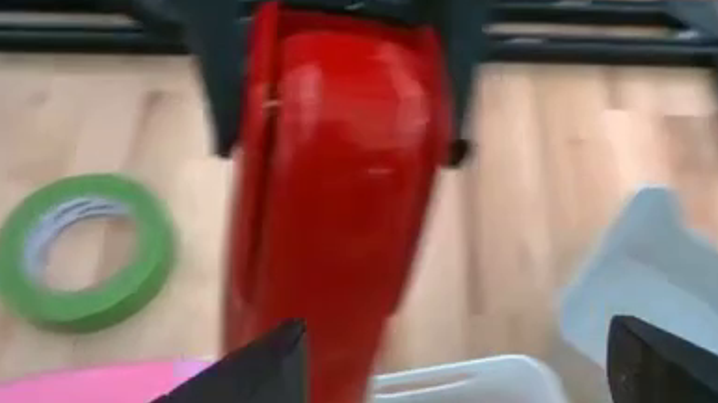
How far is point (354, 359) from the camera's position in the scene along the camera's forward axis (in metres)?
0.136

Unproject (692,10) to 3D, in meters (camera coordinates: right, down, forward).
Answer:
(0.327, -0.187, 0.572)

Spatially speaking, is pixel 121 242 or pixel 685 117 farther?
pixel 685 117

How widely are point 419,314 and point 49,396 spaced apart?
0.771 ft

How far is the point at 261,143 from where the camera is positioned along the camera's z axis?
11.4 centimetres

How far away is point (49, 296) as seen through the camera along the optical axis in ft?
1.385

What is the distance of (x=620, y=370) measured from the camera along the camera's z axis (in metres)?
0.095

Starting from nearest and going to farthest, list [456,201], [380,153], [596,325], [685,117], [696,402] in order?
[696,402] < [380,153] < [596,325] < [456,201] < [685,117]

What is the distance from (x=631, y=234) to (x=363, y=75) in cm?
35.5

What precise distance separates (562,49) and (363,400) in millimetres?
494

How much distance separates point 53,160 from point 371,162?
18.81 inches

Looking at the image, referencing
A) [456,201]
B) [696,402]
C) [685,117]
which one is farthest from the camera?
[685,117]

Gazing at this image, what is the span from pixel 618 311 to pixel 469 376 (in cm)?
15.5

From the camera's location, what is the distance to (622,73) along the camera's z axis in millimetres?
559

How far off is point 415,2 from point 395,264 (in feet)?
0.204

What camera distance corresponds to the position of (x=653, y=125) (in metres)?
0.523

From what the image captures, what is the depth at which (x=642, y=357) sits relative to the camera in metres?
0.087

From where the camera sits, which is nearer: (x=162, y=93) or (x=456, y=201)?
(x=456, y=201)

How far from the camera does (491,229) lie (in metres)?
0.469

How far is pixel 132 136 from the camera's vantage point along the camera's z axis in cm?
53.1

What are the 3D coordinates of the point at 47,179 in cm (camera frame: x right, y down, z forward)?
(-25.0, -1.7, 50.8)

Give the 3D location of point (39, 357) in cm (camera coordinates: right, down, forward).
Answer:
(-21.8, 10.8, 42.3)

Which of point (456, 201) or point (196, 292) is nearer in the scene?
point (196, 292)
